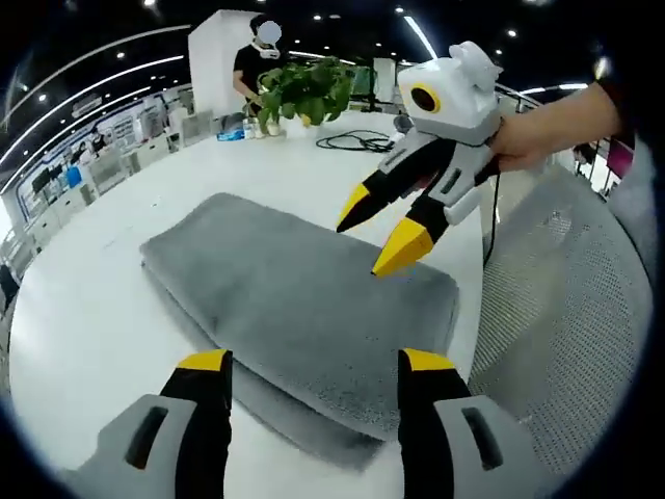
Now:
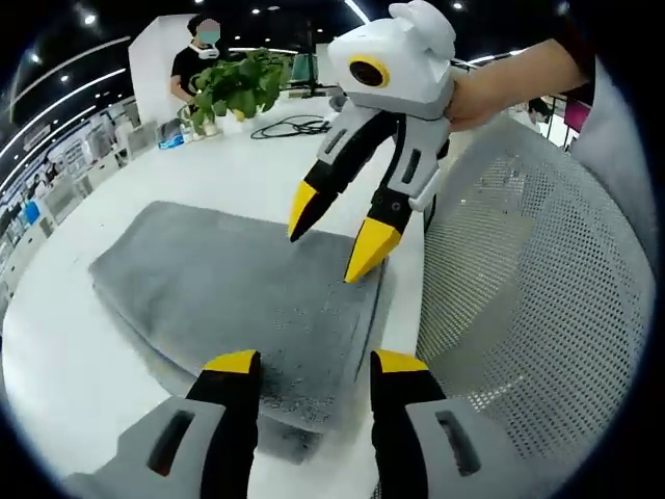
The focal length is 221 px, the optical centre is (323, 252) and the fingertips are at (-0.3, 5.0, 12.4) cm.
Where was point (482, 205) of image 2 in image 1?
[531, 245]
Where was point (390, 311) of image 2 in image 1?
[454, 331]
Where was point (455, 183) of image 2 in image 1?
[514, 226]
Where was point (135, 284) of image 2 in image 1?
[195, 271]
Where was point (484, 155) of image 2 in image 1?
[541, 203]
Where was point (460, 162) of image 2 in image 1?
[520, 207]
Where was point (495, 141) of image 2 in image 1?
[550, 190]
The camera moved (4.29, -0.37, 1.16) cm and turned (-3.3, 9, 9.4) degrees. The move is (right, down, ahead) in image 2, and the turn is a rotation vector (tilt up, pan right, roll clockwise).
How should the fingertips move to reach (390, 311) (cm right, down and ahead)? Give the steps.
In image 1: (454, 331)
Lens distortion: too large to triangulate
Estimated depth ≈ 17.2 cm
Right of the camera ≈ 5.5 cm
Down from the camera ≈ 4.9 cm
From the fingertips = (right, down, depth) - fingertips = (5.5, 4.9, 17.2) - (-0.3, 5.0, 12.4) = (5.8, -0.1, 4.8) cm
Between the fingers? no
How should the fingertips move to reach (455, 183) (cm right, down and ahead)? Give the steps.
In image 1: (514, 226)
Lens distortion: too large to triangulate
Estimated depth ≈ 23.0 cm
Right of the camera ≈ 16.5 cm
Down from the camera ≈ -8.6 cm
From the fingertips = (right, down, depth) - fingertips = (16.5, -8.6, 23.0) - (-0.3, 5.0, 12.4) = (16.8, -13.6, 10.6) cm
Between the fingers? no
